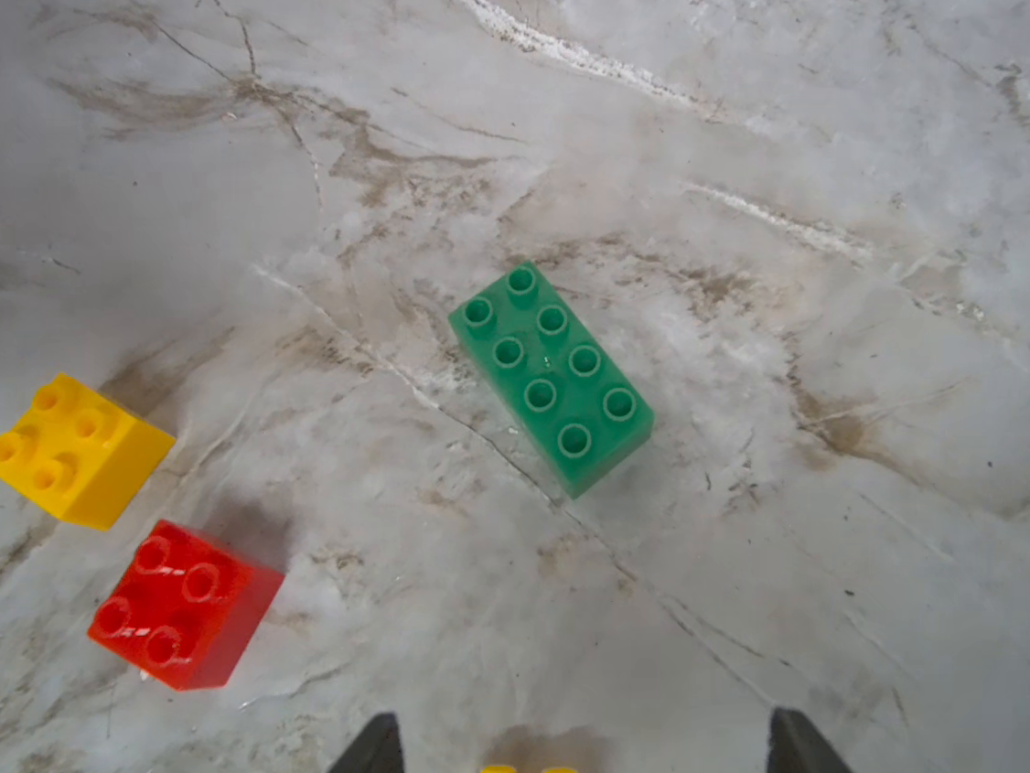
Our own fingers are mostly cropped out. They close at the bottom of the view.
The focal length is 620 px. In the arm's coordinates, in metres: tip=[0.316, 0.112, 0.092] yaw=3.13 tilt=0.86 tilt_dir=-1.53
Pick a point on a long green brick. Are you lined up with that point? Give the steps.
Long green brick: at (556, 378)
Spot straight below the gripper: (609, 715)
Error right in the picture ≈ -0.014 m
Error up in the picture ≈ 0.085 m
Picture right, in the arm's axes = (cos(yaw), sin(yaw)) = (cos(3.13), sin(3.13)) = (-1.000, 0.012)
Picture up, in the arm's axes = (-sin(yaw), cos(yaw)) = (-0.012, -1.000)
Move = error right · picture right + error up · picture up = -0.014 · (-1.000, 0.012) + 0.085 · (-0.012, -1.000) = (0.013, -0.085) m
Goal = tip + move = (0.316, 0.112) + (0.013, -0.085) = (0.329, 0.027) m
Distance to move = √(0.013² + (-0.085)²) = 0.086 m
Lined up (within 0.02 m)? 0.086 ≥ 0.02, so no
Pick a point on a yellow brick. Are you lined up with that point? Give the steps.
Yellow brick: at (80, 454)
Spot straight below the gripper: (609, 715)
Error right in the picture ≈ -0.152 m
Error up in the picture ≈ 0.064 m
Picture right, in the arm's axes = (cos(yaw), sin(yaw)) = (cos(3.13), sin(3.13)) = (-1.000, 0.012)
Picture up, in the arm's axes = (-sin(yaw), cos(yaw)) = (-0.012, -1.000)
Move = error right · picture right + error up · picture up = -0.152 · (-1.000, 0.012) + 0.064 · (-0.012, -1.000) = (0.151, -0.066) m
Goal = tip + move = (0.316, 0.112) + (0.151, -0.066) = (0.467, 0.046) m
Distance to move = √(0.151² + (-0.066)²) = 0.165 m
Lined up (within 0.02 m)? 0.165 ≥ 0.02, so no
